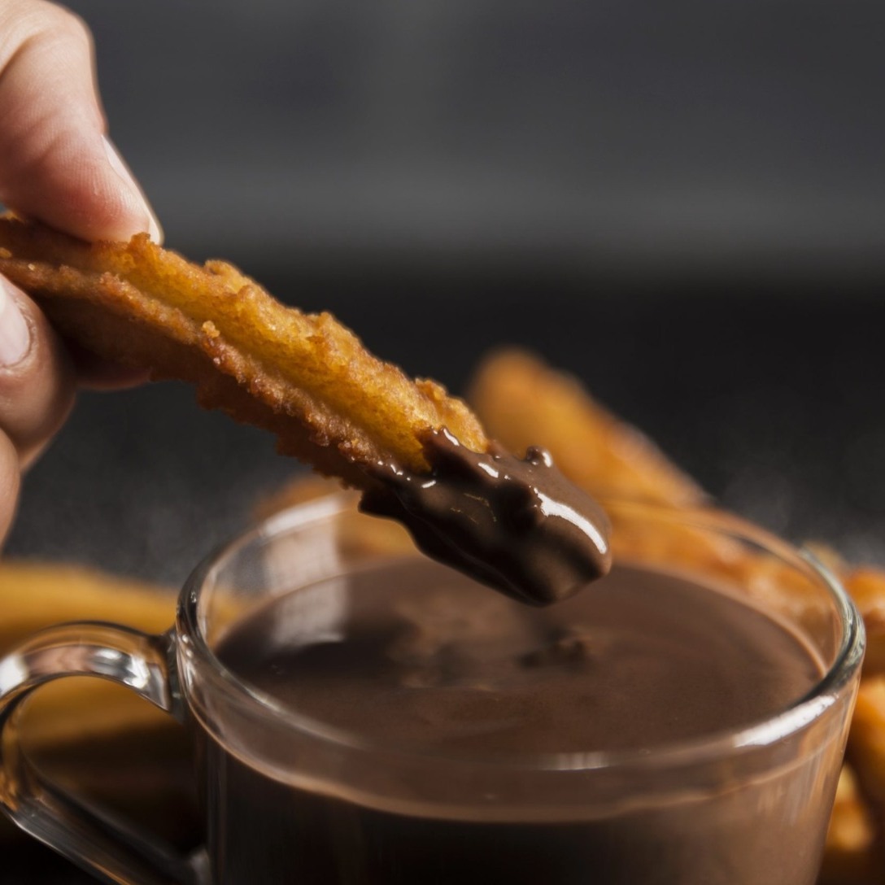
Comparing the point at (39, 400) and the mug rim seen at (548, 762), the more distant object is the point at (39, 400).
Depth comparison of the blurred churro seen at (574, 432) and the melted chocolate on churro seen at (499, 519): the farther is the blurred churro.
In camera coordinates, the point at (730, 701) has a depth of 248 mm.
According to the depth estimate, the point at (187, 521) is 420 mm from the camera.
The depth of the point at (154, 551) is 406 mm.
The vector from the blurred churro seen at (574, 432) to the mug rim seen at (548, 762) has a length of 152 mm.
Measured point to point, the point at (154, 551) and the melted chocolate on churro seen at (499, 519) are 170 mm apart.
